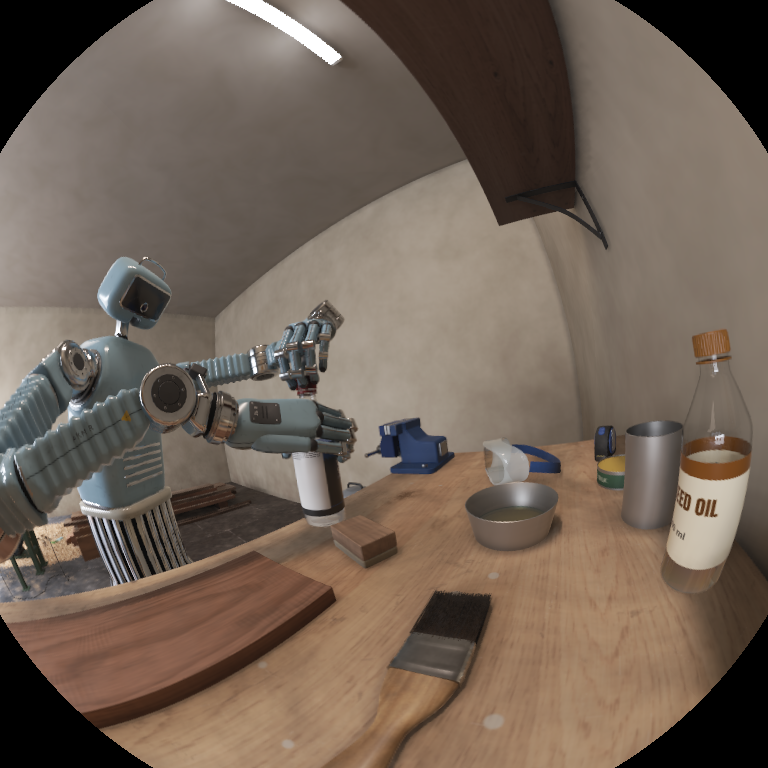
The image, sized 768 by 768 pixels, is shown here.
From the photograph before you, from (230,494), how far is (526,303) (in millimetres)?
3557

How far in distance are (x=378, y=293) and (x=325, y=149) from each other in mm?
1263

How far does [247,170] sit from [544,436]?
2.828 meters

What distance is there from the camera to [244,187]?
1580mm

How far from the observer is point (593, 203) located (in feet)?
1.200

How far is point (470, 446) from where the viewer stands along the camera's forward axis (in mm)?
1752

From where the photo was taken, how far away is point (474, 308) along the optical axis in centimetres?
170.6

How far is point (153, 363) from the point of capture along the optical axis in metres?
0.492

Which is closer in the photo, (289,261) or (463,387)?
(463,387)

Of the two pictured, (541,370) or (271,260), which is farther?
(271,260)

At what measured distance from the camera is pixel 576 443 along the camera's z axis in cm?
57.3

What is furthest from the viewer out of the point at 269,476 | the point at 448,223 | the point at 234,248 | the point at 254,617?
the point at 269,476

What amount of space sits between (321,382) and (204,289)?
7.790ft

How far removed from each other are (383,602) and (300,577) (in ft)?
0.291

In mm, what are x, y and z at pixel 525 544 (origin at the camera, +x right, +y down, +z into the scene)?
(158, 179, 235)

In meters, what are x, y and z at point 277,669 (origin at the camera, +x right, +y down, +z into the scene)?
(-0.079, 0.212, 0.107)

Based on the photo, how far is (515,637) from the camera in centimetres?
11.9

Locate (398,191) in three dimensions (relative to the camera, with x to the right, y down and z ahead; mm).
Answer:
(129, -1715, 1981)

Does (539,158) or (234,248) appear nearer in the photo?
(539,158)

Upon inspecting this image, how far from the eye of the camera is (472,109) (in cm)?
25.8

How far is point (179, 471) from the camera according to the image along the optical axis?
10.496 feet

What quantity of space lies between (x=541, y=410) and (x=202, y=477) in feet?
15.142

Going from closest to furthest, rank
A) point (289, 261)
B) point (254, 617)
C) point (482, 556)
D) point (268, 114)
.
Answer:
point (254, 617) → point (482, 556) → point (268, 114) → point (289, 261)
